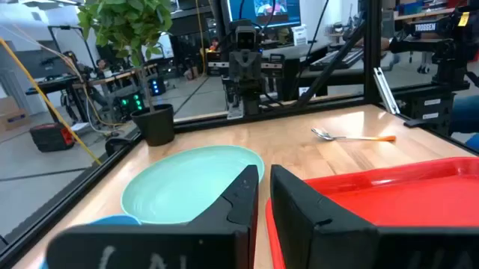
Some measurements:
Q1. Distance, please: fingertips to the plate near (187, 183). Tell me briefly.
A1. My estimate: 38.4 centimetres.

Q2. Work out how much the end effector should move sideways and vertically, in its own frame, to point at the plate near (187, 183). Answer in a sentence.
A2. Go 11.6 centimetres left and 18.9 centimetres down.

